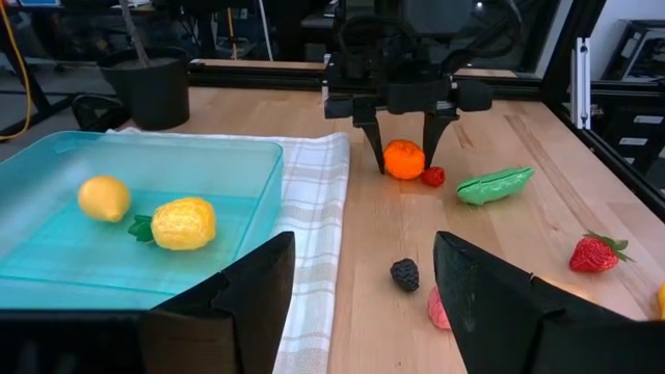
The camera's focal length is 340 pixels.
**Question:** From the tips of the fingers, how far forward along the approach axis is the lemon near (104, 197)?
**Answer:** Approximately 19.8 cm.

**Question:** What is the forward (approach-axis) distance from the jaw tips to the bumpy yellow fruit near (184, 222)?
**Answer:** Approximately 16.0 cm.

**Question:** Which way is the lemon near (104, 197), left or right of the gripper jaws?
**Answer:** Left.

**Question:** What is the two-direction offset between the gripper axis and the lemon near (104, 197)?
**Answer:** Left by 23.1 cm, then down by 5.9 cm.

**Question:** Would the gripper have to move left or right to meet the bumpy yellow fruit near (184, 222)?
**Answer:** Left.

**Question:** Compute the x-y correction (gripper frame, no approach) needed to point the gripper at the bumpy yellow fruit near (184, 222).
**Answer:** Left by 13.9 cm, then down by 6.7 cm.

